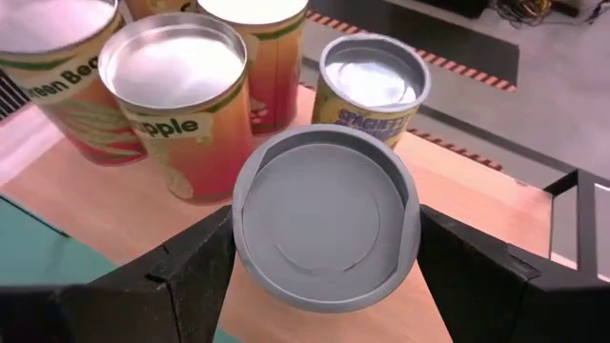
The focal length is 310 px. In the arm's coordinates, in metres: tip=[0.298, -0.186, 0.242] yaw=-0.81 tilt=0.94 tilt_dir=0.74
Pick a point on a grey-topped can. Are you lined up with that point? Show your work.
Grey-topped can: pixel (324, 216)
Spot straight below the gripper: (334, 223)
Gap right in the picture: about -0.004 m
Gap up in the picture: about 0.002 m
Picture right, in the arm's axes = (cos(yaw), sin(yaw)) = (cos(-0.81), sin(-0.81)) = (0.689, -0.724)
Picture up, in the arm's axes = (-sin(yaw), cos(yaw)) = (0.724, 0.689)
Move = gap right * picture right + gap up * picture up = -0.004 * (0.689, -0.724) + 0.002 * (0.724, 0.689) = (-0.001, 0.004) m
Target = tip + move = (0.298, -0.186) + (-0.001, 0.004) = (0.297, -0.182) m
Distance to move = sqrt((-0.001)^2 + 0.004^2) = 0.004 m
Lined up (within 0.02 m)? 0.004 < 0.02, so yes
